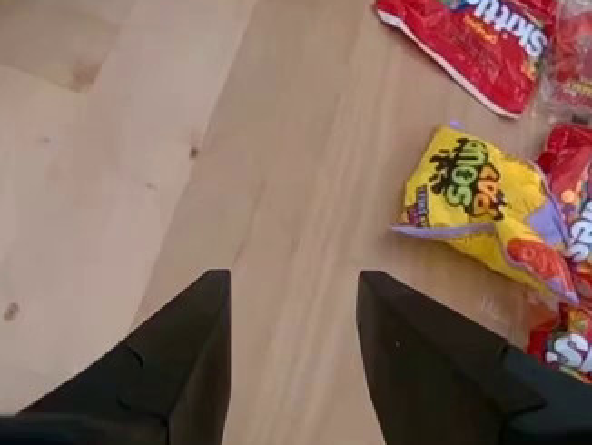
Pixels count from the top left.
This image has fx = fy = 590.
- TCP centering move for the red candy packet at [462, 6]: right: 87 millimetres and up: 44 millimetres
- forward distance from the gripper tips along the gripper's axis to the yellow packet at [478, 204]: 106 millimetres
- the yellow packet at [478, 204] offset from gripper (L/R): right: 73 millimetres
